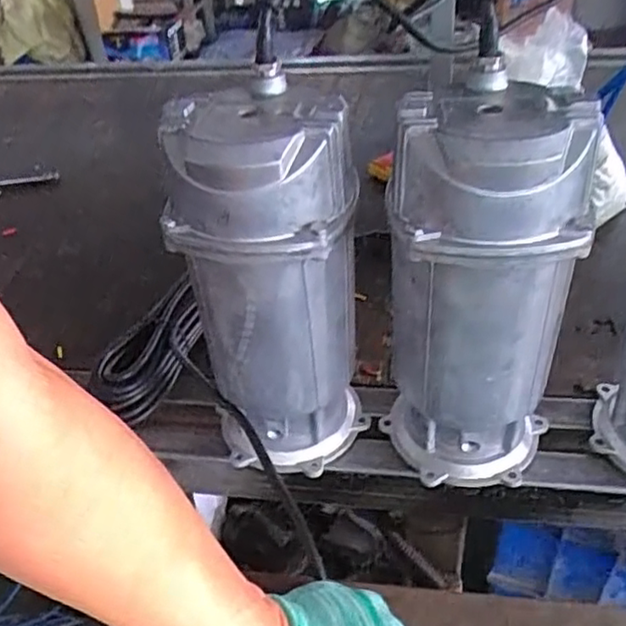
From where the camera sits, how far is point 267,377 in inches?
19.00

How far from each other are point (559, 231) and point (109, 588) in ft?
1.01

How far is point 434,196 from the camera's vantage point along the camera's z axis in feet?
1.28

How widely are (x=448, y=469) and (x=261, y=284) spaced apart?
0.768 feet

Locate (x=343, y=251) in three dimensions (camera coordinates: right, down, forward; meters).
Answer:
(0.021, -0.042, 0.447)

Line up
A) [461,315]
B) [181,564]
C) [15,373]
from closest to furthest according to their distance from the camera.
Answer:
1. [15,373]
2. [181,564]
3. [461,315]

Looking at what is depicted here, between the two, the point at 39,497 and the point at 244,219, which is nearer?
the point at 39,497

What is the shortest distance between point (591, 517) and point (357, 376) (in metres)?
0.24

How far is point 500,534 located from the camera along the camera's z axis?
3.356 ft

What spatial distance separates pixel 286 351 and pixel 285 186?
0.13 metres

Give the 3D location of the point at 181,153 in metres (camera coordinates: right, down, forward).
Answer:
(-0.083, -0.101, 0.414)

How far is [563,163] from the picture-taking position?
37.1 cm

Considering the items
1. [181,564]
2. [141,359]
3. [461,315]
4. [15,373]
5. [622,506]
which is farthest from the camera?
[141,359]

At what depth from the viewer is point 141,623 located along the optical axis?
0.30 m

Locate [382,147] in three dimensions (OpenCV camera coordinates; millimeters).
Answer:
(118, -282, 1113)

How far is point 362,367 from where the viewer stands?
2.160ft

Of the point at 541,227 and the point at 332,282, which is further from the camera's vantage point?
the point at 332,282

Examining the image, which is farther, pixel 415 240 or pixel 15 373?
pixel 415 240

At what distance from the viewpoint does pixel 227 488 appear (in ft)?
1.99

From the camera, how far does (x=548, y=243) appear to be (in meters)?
0.39

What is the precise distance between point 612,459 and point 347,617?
0.29 m

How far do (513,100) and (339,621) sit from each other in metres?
0.34

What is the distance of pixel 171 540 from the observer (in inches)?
11.62
